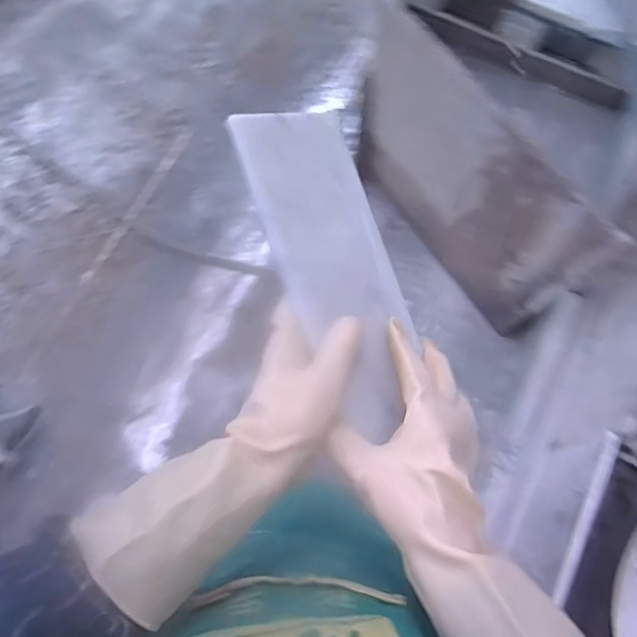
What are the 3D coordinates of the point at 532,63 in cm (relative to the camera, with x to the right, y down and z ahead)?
(53.9, -64.2, 137.8)

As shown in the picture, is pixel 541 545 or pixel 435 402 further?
pixel 541 545

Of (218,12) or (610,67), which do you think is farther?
(218,12)

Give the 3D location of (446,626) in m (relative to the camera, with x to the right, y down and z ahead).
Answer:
(0.076, 0.183, 0.325)

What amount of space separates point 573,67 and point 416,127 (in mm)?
563

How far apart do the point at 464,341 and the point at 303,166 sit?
3.157 ft

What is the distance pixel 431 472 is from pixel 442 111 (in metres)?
0.736

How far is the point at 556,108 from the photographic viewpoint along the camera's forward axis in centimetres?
135.2

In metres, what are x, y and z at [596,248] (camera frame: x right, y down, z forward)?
(0.401, -0.101, 0.791)

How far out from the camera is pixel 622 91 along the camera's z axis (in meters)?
1.262

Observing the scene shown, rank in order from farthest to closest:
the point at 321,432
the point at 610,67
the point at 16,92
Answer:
the point at 16,92, the point at 610,67, the point at 321,432

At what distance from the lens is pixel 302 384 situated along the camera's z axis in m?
0.360

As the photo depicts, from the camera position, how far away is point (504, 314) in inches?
47.89

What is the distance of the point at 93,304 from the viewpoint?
1382 mm

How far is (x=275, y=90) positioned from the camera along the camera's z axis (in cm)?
147.4

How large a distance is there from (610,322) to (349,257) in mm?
707

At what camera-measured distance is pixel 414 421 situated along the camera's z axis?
14.64 inches

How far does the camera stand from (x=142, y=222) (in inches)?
54.97

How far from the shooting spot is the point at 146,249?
4.581 ft

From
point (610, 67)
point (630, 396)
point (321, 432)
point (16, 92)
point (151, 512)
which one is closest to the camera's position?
point (151, 512)

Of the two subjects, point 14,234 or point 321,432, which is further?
point 14,234

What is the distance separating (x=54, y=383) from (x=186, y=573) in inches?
46.52

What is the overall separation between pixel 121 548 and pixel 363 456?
159 mm
